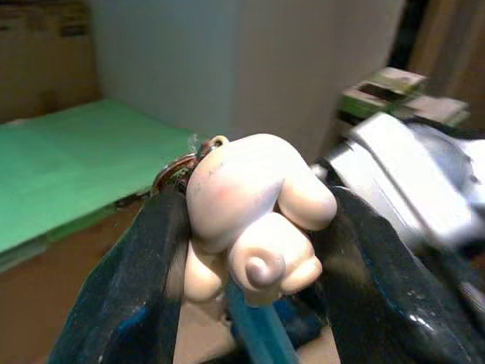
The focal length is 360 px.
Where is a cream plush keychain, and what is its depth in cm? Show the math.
Position in the image: (246, 237)
Endpoints: (259, 304), (262, 134)
Span in the image = √((262 − 259)² + (304 − 134)²) = 170 px
Actual span ≈ 4.0 cm
Depth = focal length × actual span / span in the image = 360 × 4.0 / 170 = 8.5 cm
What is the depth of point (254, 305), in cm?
8.5
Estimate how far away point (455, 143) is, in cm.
14.2
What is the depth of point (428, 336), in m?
0.06
